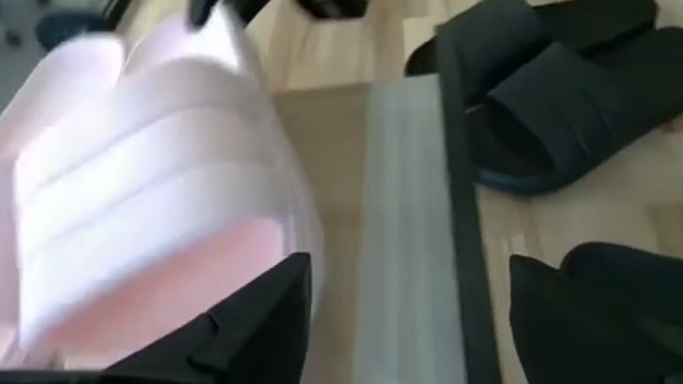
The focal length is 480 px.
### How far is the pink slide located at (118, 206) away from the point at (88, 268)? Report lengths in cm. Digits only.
2.7

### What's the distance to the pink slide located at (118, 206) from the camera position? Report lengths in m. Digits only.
0.202

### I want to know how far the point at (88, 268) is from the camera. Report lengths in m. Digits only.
0.193

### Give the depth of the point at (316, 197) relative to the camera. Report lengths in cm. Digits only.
24.6

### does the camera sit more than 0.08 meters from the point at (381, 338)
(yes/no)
yes

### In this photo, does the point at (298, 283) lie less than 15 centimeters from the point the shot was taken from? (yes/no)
yes

